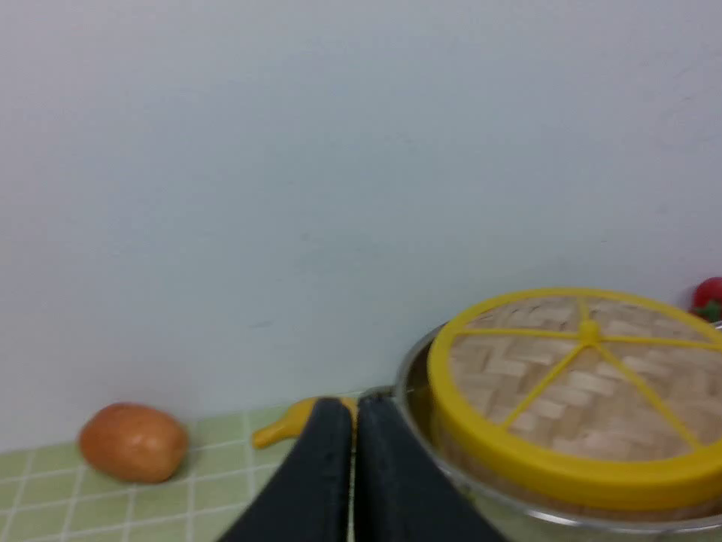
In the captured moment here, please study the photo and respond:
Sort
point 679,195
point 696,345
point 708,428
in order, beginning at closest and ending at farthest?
point 708,428, point 696,345, point 679,195

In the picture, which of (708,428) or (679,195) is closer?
(708,428)

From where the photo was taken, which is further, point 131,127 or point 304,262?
point 304,262

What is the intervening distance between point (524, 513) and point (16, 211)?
1.296ft

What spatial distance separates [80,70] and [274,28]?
5.21 inches

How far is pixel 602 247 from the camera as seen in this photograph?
606 millimetres

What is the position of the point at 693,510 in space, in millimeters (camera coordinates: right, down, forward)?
(185, 133, 384)

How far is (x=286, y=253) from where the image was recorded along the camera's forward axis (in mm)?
541

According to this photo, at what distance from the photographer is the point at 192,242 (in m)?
0.520

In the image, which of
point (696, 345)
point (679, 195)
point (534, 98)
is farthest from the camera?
point (679, 195)

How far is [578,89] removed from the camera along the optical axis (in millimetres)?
532

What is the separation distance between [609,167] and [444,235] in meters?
0.147

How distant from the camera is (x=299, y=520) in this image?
0.253ft

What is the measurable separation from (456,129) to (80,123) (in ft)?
0.894

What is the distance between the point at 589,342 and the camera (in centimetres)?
45.0

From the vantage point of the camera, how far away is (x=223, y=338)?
0.565 meters

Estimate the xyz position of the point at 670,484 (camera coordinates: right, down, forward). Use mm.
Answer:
(167, 116, 374)

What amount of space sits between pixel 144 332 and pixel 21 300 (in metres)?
0.094

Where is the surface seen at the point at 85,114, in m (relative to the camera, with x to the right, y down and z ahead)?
(-0.188, -0.107, 0.462)

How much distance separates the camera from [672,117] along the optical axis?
56.4cm

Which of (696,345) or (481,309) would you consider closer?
(696,345)

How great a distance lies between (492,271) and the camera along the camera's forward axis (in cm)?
59.0

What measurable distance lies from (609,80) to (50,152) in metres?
0.417
